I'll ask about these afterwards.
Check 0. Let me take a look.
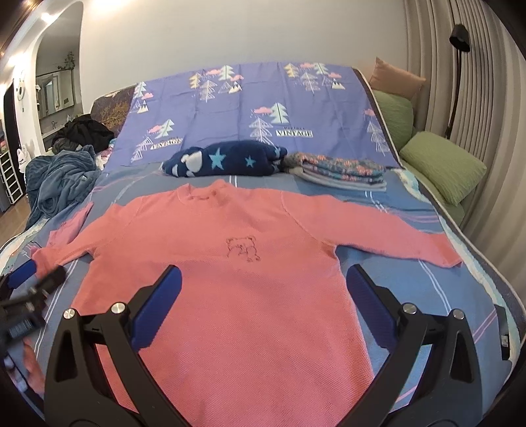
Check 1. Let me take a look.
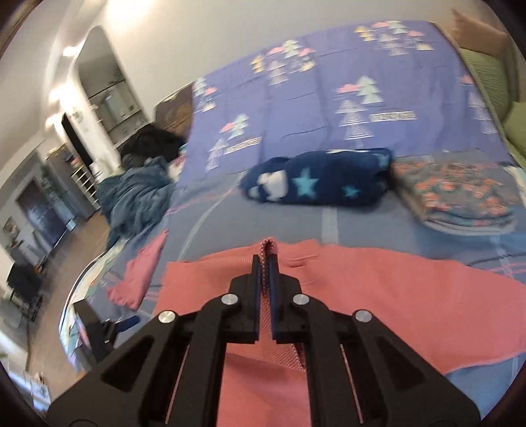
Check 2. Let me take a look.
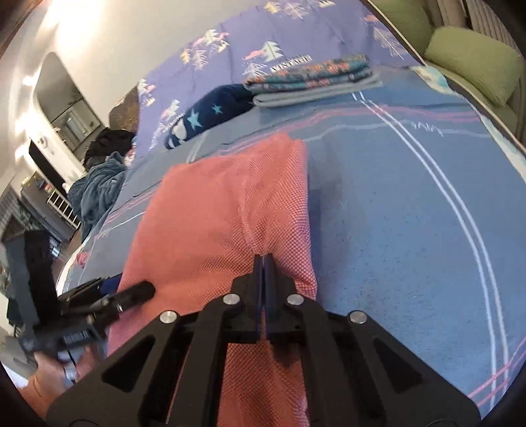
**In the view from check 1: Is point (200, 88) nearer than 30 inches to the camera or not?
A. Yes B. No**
B

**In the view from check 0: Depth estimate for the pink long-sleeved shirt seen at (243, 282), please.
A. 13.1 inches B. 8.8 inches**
B

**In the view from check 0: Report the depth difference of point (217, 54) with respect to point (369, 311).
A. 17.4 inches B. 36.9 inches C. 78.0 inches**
B

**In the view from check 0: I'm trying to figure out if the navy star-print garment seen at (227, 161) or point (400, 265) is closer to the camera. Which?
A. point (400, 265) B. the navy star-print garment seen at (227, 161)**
A

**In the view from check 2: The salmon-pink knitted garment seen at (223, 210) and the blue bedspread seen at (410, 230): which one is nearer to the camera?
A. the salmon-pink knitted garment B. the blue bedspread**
B

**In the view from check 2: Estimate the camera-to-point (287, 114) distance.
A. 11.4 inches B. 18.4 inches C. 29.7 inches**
A

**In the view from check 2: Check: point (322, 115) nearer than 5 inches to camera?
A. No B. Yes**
A

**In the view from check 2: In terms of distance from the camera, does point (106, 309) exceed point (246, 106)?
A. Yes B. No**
B

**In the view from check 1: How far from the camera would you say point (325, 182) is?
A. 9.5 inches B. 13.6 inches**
B

